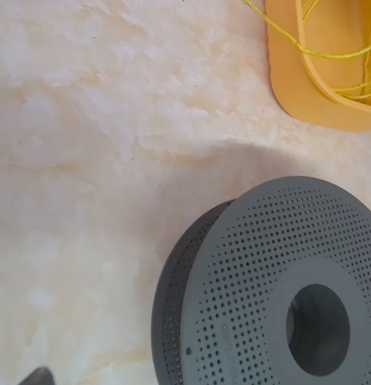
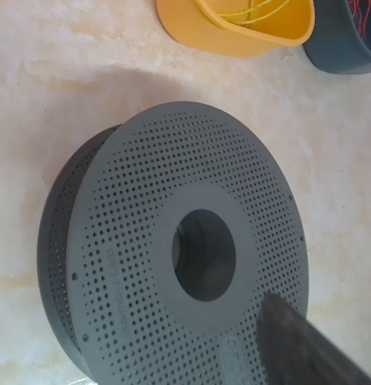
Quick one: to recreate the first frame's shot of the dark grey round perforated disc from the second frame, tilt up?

yes

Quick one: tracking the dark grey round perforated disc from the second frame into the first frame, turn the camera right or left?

right

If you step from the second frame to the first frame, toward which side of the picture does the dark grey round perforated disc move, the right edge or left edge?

right edge

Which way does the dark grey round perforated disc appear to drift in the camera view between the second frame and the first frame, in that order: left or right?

right

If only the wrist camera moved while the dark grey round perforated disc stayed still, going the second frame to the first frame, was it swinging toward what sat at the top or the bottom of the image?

the top

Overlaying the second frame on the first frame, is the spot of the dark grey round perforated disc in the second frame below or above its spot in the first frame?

above

